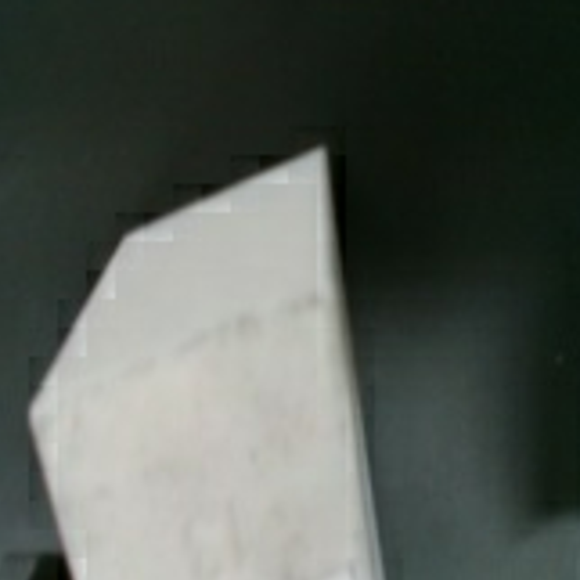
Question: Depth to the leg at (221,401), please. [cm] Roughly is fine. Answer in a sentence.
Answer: Measured from the camera, the leg at (221,401) is 6 cm away.

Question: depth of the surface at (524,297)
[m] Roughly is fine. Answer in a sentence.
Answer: The estimated depth of the surface at (524,297) from the camera is 0.08 m.

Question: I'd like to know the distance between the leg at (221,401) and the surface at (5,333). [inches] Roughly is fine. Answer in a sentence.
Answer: Going straight from the leg at (221,401) to the surface at (5,333) covers 2 in.

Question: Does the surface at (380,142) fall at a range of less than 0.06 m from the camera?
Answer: No

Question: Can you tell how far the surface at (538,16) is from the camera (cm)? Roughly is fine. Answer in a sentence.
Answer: The z-distance from the camera to the surface at (538,16) is 8 cm.

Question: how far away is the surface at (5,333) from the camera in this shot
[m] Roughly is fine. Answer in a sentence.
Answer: From the viewpoint of this photo, the surface at (5,333) is 0.09 m away.

